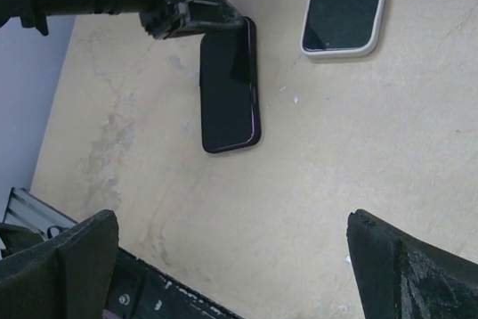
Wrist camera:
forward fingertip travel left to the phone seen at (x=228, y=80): 10.9 in
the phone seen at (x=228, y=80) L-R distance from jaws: left 0.3 in
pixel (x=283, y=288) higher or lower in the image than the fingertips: lower
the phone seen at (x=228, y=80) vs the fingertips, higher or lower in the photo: higher
